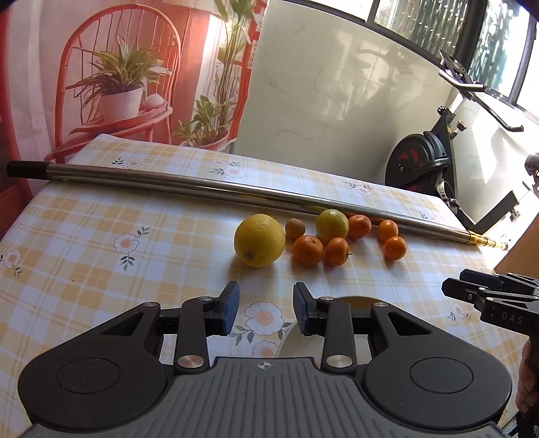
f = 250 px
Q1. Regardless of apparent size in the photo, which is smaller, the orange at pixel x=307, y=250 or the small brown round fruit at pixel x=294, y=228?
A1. small brown round fruit

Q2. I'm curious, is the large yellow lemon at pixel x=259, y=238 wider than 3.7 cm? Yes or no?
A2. Yes

